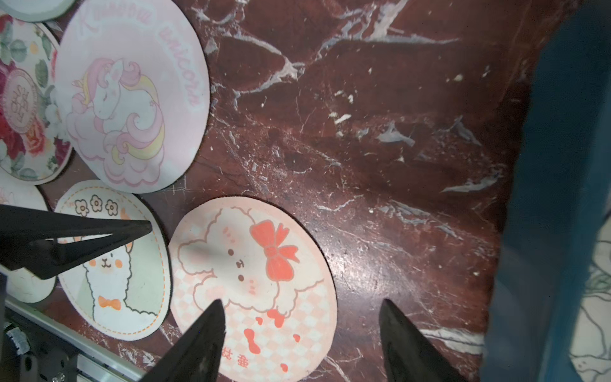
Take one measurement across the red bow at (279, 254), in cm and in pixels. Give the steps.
True size ≈ 5.4 cm
Edge pixels: (266, 220), (289, 280)
Size in pixels = sqrt((289 - 266)^2 + (280 - 220)^2) = 64 px
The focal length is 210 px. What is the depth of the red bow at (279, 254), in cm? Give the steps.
Depth = focal length * true size / size in pixels = 210 * 5.4 / 64 = 17.7 cm
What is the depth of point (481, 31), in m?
0.14
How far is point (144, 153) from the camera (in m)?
0.21
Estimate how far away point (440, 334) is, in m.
0.17
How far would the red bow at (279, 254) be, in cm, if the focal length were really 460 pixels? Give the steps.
Depth = focal length * true size / size in pixels = 460 * 5.4 / 64 = 38.8 cm
